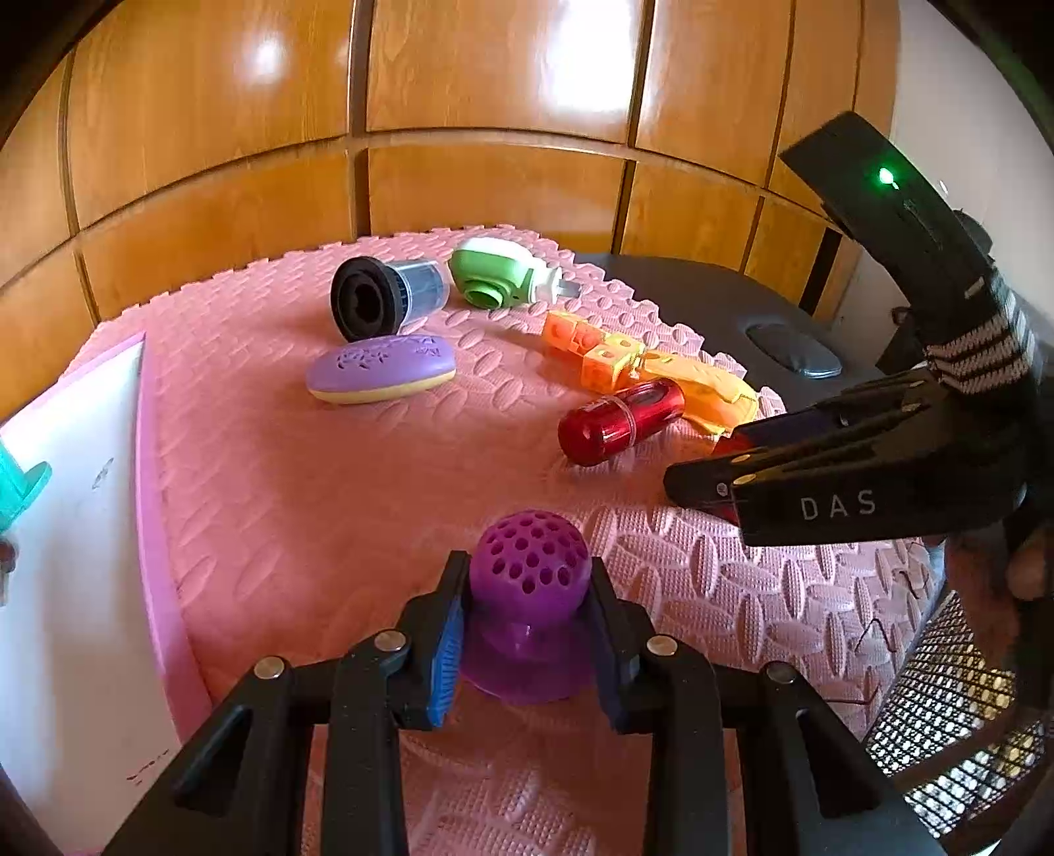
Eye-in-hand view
- If this photo were rotated 180 degrees, which side of the purple perforated dome toy would the black cap at (x=367, y=292) be on: right or left?
- right
- To stretch a string straight from the camera to one object, which needs the longer string, the purple perforated dome toy or the red cylinder at (x=605, y=426)?
- the red cylinder
- Pushed sideways the short way to the frame's border, which border does the black cap at (x=367, y=292) hit, left or right?
- left
- To touch the black cap at (x=367, y=292), would the camera have to travel farther than the purple perforated dome toy is from it?
- yes
